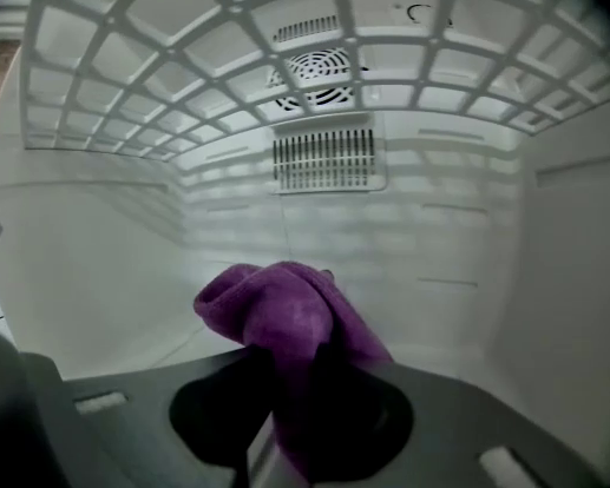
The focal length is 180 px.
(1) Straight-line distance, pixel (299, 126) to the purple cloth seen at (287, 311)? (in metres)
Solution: Estimated: 0.151 m.
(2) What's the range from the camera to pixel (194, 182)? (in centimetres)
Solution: 18.4 cm, roughly.
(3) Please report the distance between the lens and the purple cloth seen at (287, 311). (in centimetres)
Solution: 8.3 cm, roughly.
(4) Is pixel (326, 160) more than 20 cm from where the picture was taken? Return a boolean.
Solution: False
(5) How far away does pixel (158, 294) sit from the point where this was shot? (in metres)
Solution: I'd estimate 0.161 m.
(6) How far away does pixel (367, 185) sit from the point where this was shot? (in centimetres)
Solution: About 13.6 cm.
